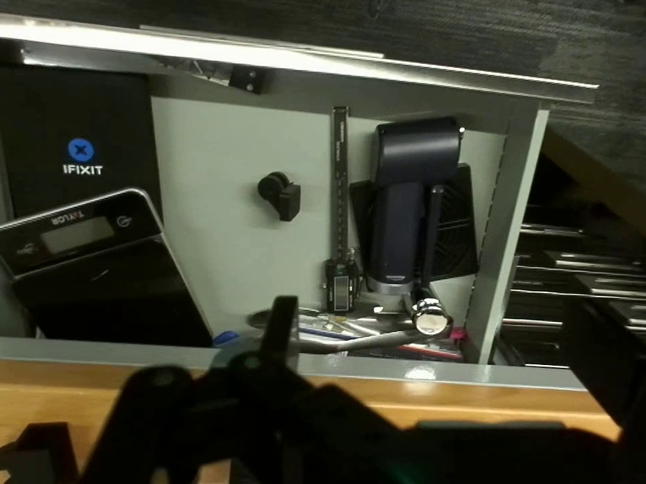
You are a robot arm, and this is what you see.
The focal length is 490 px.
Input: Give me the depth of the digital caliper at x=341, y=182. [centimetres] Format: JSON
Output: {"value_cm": 50.5}
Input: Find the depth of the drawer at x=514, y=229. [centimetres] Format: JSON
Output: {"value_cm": 47.8}
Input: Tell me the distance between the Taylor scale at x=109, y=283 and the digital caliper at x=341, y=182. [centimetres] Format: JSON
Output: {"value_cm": 25.1}
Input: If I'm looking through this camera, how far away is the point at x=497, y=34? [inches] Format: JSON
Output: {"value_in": 47.8}
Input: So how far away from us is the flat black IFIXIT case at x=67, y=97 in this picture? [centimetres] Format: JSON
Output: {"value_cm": 44.3}
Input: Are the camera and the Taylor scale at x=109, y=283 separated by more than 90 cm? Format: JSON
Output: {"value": false}
